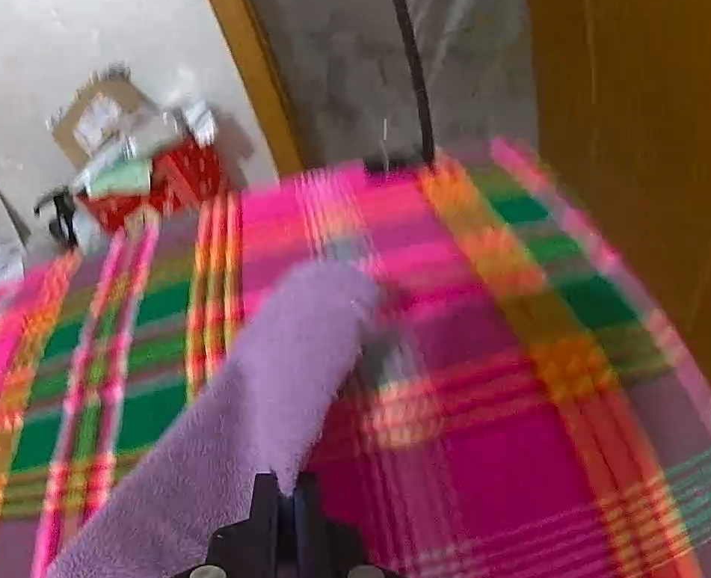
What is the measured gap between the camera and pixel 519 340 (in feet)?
0.605

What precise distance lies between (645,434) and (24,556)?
266 millimetres

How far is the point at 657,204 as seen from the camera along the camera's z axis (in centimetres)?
77.8

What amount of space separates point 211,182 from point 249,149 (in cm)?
19.0

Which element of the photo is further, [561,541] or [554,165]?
[554,165]

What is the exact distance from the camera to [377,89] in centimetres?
133.2

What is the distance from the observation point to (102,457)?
176 millimetres

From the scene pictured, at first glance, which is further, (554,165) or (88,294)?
(554,165)

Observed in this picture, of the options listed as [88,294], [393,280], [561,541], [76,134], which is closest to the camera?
[561,541]

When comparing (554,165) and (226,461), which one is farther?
(554,165)

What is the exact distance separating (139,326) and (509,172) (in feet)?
0.816

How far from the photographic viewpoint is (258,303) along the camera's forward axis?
0.233 m

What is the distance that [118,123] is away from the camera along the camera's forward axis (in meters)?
0.858

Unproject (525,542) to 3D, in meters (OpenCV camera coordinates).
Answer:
(0.058, 0.077, 0.124)

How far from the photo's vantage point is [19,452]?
186 mm

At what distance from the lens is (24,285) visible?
32.1 centimetres

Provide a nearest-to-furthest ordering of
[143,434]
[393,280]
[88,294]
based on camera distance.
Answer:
[143,434], [393,280], [88,294]

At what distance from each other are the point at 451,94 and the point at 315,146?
47.1 centimetres

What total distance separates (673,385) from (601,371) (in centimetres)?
3.4

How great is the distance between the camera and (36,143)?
0.979 metres

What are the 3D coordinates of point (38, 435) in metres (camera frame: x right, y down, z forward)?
(-0.168, 0.074, 0.193)

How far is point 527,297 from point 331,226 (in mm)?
123

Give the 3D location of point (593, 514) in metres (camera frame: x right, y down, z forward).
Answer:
(0.083, 0.070, 0.125)
